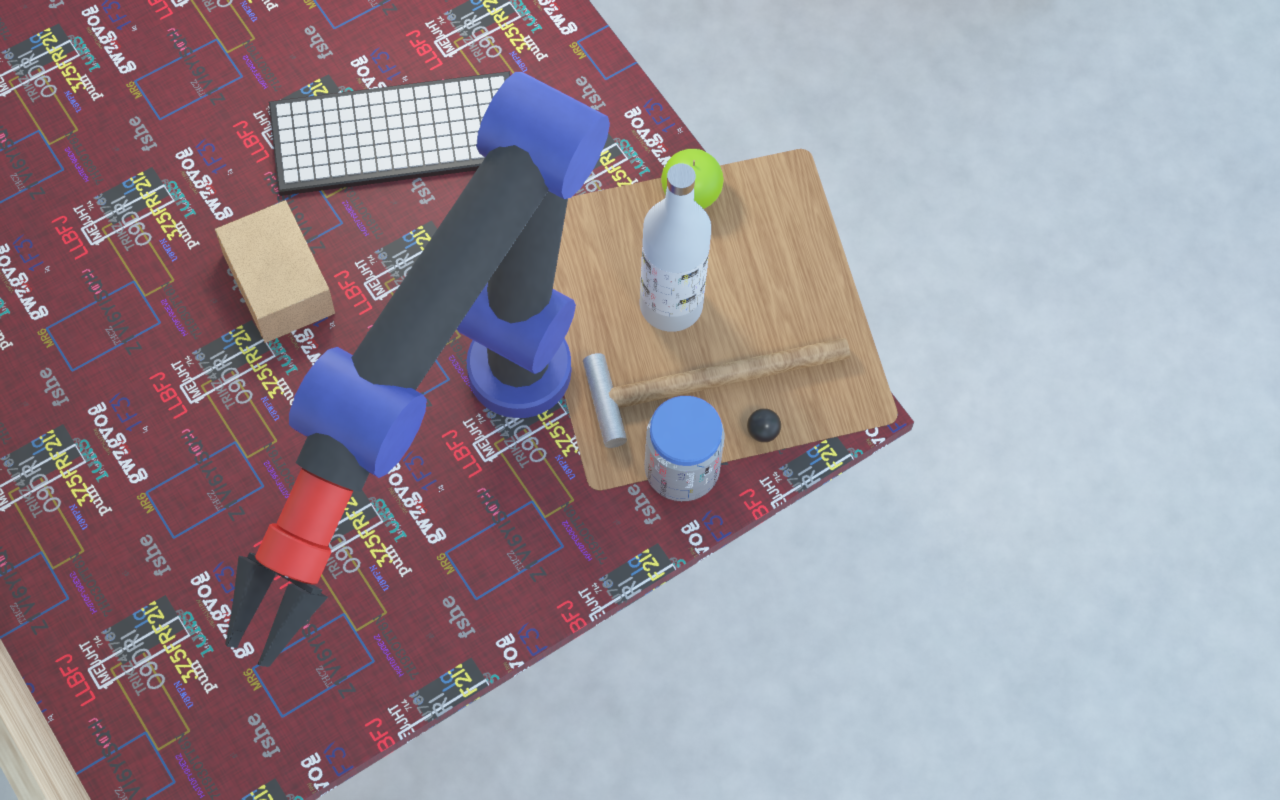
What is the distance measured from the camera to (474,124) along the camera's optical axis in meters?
2.619

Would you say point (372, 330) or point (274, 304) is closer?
point (372, 330)

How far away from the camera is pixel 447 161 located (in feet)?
8.522

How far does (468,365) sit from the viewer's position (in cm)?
246.6

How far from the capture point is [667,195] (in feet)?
7.530

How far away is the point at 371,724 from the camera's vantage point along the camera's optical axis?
2323 mm

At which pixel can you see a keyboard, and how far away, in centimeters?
(380, 133), 261.1 centimeters

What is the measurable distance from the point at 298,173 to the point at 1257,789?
1.675 metres

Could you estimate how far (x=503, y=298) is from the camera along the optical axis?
2.291 m

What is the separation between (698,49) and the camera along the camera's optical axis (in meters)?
3.656

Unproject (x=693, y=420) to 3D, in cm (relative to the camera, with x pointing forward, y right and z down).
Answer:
(235.3, 5.9, 2.3)

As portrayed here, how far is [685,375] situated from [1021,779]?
1.027 meters

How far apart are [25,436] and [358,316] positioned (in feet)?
1.335

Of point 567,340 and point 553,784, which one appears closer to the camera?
point 567,340

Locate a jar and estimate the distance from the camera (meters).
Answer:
(684, 448), 2.338 meters

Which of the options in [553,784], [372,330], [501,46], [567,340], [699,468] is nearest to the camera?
[372,330]

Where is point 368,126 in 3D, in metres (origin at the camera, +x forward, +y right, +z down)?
(2.614, -0.334, -0.336)

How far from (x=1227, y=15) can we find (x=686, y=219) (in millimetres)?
1760

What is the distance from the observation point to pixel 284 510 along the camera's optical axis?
2079 mm
